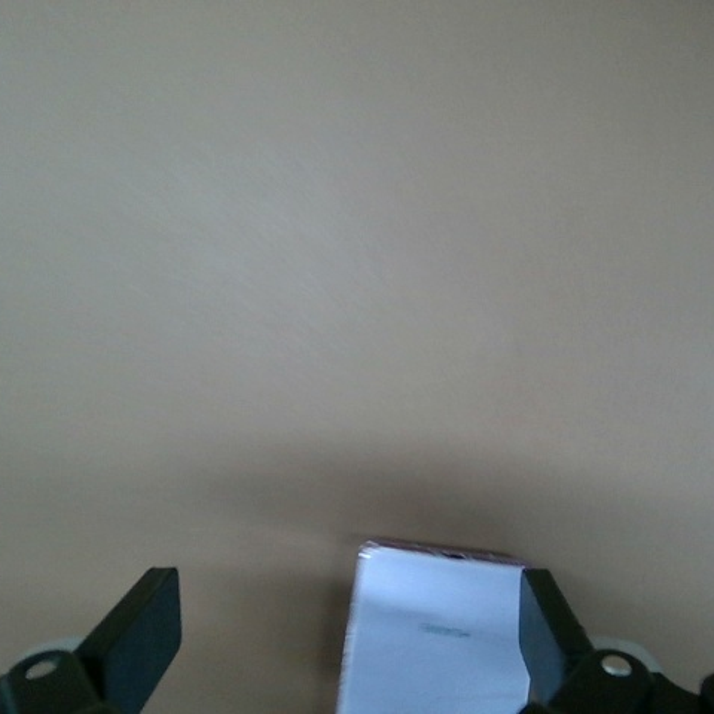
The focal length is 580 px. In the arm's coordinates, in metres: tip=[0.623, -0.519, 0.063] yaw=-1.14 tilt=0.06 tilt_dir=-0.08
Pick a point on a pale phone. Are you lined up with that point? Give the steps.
Pale phone: pixel (435, 634)
Spot straight below the gripper: (357, 509)
Error right in the picture ≈ 0.027 m
Error up in the picture ≈ -0.033 m
Picture right, in the arm's axes = (cos(yaw), sin(yaw)) = (cos(-1.14), sin(-1.14)) = (0.418, -0.909)
Picture up, in the arm's axes = (-sin(yaw), cos(yaw)) = (0.909, 0.418)
Move = error right × picture right + error up × picture up = 0.027 × (0.418, -0.909) + (-0.033) × (0.909, 0.418) = (-0.019, -0.038) m
Target = tip + move = (0.623, -0.519) + (-0.019, -0.038) = (0.604, -0.557) m
Distance to move = √((-0.019)² + (-0.038)²) = 0.042 m
Lined up (within 0.02 m)? 0.042 ≥ 0.02, so no
